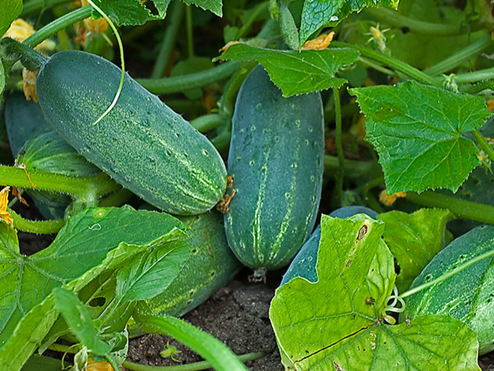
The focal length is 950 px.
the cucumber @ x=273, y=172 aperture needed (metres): 0.06
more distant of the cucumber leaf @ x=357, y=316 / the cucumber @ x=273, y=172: cucumber
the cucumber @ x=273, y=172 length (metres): 0.13
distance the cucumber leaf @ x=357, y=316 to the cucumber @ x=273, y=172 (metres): 0.13
